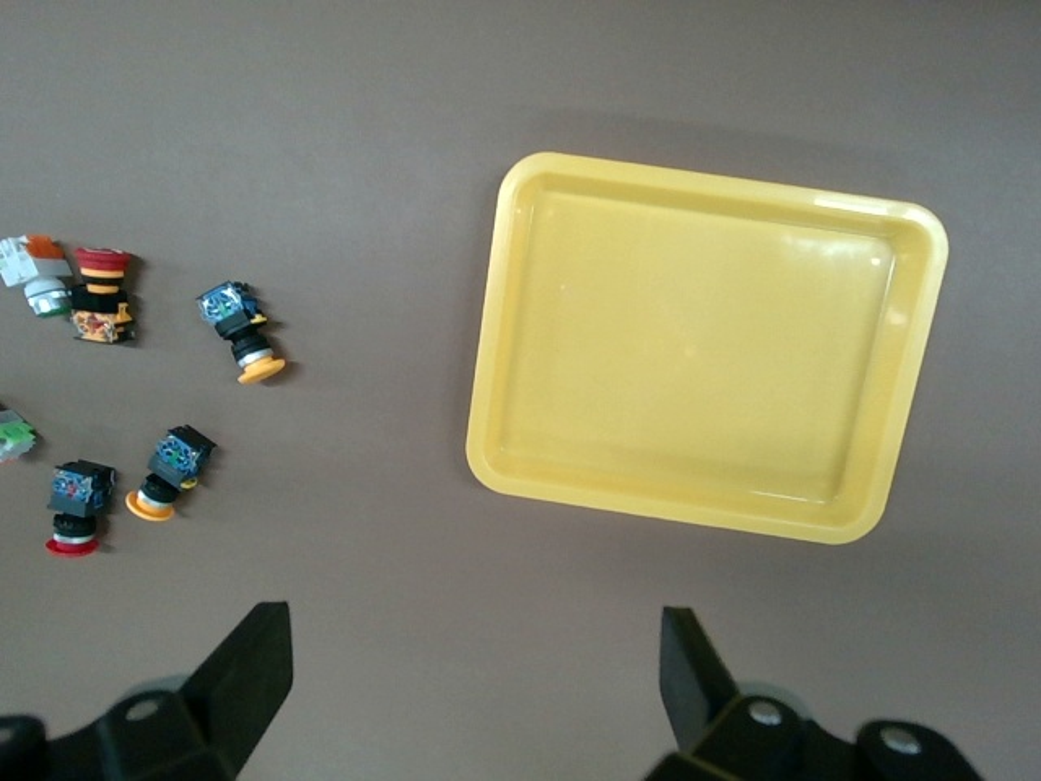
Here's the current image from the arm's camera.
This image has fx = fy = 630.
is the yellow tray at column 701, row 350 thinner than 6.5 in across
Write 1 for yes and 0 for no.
0
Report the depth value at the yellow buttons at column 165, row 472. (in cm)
52.0 cm
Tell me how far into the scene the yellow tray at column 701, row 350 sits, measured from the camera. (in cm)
49.9 cm
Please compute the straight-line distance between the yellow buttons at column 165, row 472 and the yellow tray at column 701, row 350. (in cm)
45.1 cm
